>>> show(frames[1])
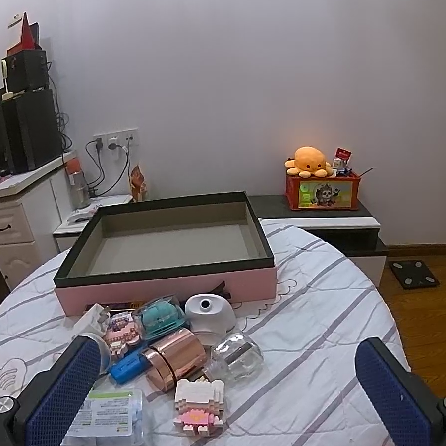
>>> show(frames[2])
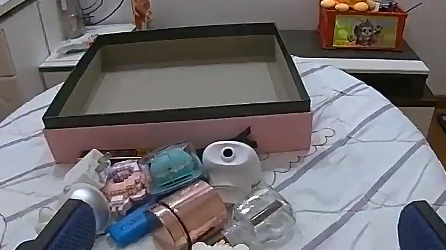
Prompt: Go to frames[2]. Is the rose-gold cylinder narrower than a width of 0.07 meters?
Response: yes

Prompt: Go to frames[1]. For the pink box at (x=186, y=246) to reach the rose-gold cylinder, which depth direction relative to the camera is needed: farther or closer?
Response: closer

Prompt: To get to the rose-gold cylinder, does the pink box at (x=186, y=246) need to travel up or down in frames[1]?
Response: down

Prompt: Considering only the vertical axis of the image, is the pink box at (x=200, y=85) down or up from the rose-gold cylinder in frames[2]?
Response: up

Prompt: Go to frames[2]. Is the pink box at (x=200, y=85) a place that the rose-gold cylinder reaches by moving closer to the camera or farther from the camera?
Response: farther

